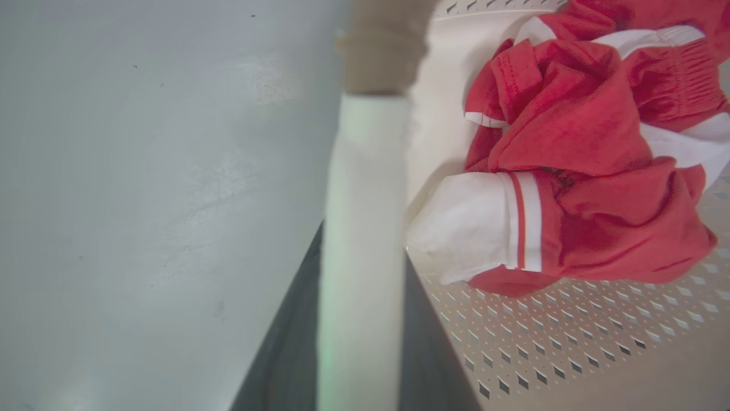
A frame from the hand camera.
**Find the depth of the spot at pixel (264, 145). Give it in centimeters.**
21.3

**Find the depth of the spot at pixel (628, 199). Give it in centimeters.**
13.4

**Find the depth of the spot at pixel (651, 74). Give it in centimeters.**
14.7

